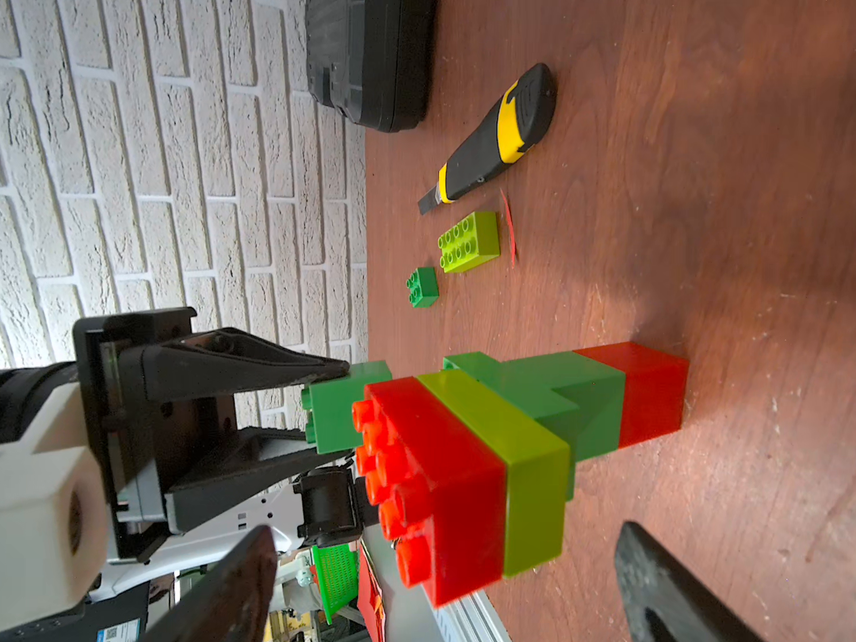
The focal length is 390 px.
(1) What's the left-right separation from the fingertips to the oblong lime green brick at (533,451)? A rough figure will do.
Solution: 2 centimeters to the right to line up with the oblong lime green brick at (533,451).
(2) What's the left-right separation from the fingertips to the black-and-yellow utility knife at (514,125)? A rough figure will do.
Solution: 4 centimeters to the right to line up with the black-and-yellow utility knife at (514,125).
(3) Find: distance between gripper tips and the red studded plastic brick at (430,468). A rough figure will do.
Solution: Looks like 2 centimeters.
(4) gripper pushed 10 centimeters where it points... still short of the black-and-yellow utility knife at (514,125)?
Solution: yes
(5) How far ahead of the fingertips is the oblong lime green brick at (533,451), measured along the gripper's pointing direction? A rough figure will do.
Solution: Looks like 1 centimeter.
